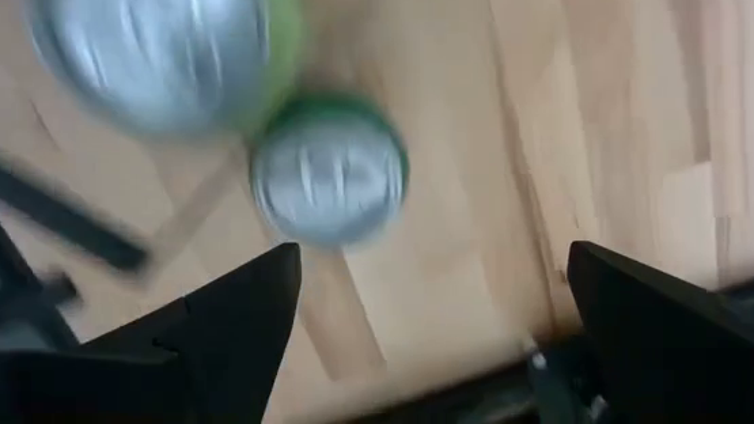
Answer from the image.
which way to nudge the arm for the green can, left or right Answer: left
What advance is still needed to bring the fingertips level with the green can? Answer: 0.055 metres
